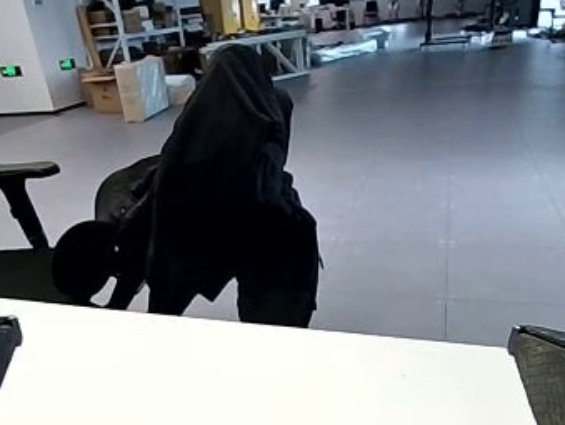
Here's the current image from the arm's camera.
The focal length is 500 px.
The estimated depth of the point at (480, 367) from the camera is 367mm.
The range from the camera to the point at (475, 422) is 318mm.
In this image, the depth of the point at (262, 119) is roughly 1030mm.
The camera is separated from the point at (122, 189) by 1385mm.
The distance from the camera to the point at (204, 345) is 423mm.
